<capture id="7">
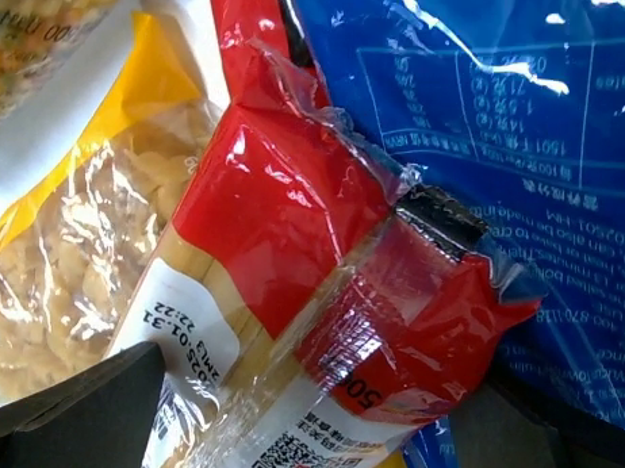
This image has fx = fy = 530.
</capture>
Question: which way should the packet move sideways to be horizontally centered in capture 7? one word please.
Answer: right

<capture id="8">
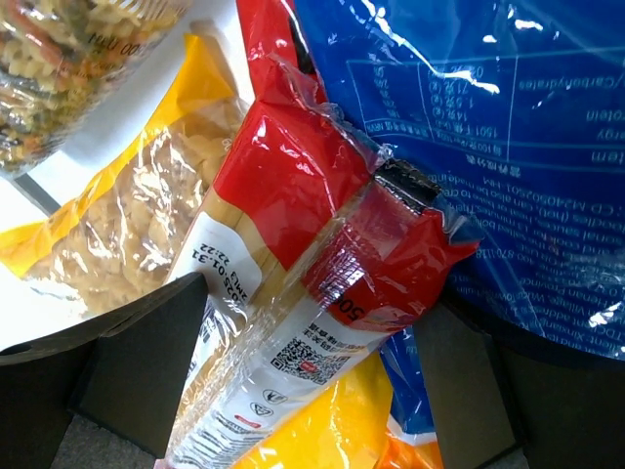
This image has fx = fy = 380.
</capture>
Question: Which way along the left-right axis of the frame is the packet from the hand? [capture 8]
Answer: left

